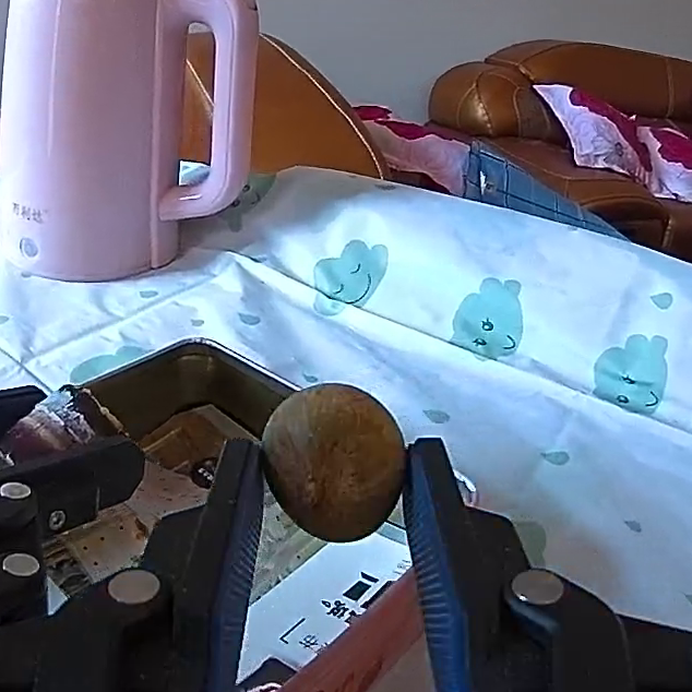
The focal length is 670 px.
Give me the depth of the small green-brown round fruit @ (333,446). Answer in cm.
11.2 centimeters
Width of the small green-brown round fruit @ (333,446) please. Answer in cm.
2.4 centimeters
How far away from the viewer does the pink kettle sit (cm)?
41.9 centimeters
